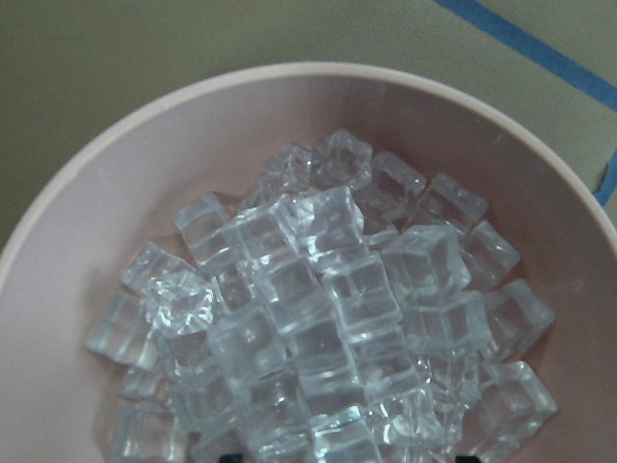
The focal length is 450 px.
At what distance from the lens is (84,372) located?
0.170 m

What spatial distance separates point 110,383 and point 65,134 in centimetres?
11.8

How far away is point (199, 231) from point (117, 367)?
0.064 m

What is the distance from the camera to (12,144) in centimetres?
21.3

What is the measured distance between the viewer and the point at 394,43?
0.213 meters

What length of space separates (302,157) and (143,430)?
126 millimetres

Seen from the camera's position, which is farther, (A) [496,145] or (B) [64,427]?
(B) [64,427]

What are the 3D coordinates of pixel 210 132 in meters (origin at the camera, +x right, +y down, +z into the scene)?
(-0.032, -0.031, 0.144)

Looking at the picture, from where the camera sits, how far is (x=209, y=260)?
6.80 inches

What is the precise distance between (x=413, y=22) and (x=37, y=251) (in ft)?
0.609

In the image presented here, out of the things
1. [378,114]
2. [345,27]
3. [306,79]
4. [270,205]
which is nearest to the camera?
[306,79]

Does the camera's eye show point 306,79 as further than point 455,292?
No

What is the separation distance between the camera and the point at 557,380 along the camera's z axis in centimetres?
16.6

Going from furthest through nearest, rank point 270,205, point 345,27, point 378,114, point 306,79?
point 345,27
point 270,205
point 378,114
point 306,79

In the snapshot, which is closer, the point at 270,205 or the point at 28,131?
the point at 270,205

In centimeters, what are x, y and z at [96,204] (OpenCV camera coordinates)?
(-6.8, -0.8, 14.2)

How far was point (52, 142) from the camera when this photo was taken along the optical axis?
21.3 cm

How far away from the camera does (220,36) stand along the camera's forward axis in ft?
0.691

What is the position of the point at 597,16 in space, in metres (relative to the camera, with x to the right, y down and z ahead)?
(0.139, -0.103, 0.215)

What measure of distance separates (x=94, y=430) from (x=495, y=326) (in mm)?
160

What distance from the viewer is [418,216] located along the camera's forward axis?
0.174m

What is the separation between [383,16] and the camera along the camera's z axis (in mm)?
212

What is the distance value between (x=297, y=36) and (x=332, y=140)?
0.074 metres
